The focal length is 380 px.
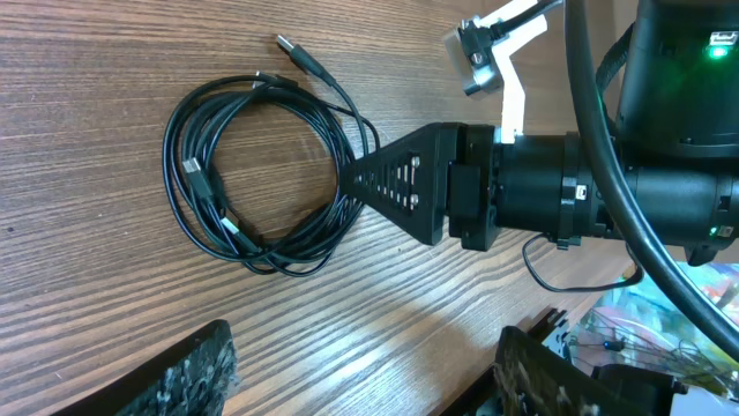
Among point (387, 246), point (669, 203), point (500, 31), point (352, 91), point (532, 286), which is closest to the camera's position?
point (669, 203)

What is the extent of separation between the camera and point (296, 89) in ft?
0.840

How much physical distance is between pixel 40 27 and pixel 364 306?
264 mm

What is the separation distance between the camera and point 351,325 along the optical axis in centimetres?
30.1

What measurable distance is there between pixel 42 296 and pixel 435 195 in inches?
7.89

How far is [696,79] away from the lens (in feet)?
0.443

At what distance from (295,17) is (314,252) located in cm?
17.0

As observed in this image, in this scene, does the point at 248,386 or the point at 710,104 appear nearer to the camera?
the point at 710,104

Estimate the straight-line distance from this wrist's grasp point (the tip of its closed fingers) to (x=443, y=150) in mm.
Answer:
120

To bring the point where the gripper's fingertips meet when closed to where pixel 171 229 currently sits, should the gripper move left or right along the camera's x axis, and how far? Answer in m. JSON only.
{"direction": "left", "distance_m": 0.115}

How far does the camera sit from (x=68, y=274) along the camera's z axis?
0.611 ft

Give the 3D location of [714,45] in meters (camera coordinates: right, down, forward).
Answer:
(0.118, -0.056, 0.128)

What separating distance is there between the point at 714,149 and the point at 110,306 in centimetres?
29.0

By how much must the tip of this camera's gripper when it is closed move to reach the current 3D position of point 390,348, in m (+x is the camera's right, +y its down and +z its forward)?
(0.019, 0.089, 0.235)

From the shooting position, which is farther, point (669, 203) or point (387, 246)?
point (387, 246)

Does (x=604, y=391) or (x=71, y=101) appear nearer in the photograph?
(x=604, y=391)

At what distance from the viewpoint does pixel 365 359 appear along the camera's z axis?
1.021 ft

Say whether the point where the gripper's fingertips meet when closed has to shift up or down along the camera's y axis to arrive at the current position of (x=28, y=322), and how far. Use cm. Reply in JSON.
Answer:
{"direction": "down", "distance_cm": 2.1}

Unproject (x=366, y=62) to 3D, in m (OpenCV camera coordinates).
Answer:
(-0.003, -0.123, 0.314)

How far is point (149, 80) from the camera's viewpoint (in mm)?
210

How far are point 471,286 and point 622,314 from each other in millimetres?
2338

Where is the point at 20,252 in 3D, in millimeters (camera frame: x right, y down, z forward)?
(-165, 21, 175)

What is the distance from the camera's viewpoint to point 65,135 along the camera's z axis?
186 millimetres

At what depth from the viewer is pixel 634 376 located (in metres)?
0.337

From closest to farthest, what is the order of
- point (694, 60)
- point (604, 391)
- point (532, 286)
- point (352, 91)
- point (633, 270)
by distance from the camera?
1. point (604, 391)
2. point (694, 60)
3. point (352, 91)
4. point (532, 286)
5. point (633, 270)

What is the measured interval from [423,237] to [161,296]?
0.502 feet

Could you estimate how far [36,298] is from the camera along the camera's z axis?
179 millimetres
